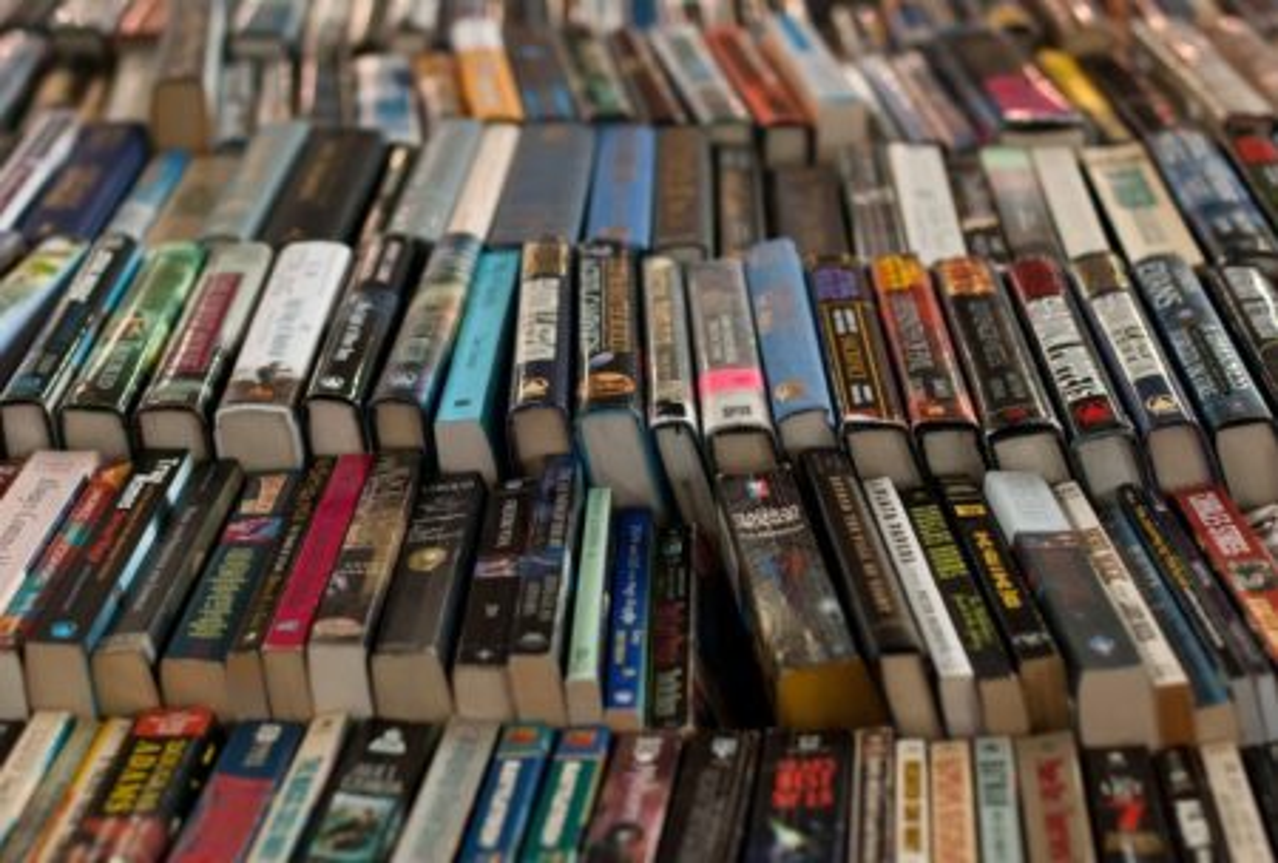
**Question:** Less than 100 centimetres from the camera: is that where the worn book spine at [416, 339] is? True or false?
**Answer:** False

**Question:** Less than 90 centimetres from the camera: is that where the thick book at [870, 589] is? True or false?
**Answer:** False

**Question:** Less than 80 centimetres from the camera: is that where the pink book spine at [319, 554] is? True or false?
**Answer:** False

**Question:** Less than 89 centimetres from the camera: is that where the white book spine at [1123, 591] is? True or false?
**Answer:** False

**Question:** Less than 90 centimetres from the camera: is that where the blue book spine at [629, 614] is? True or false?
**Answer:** False

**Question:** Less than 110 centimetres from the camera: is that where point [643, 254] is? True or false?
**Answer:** False

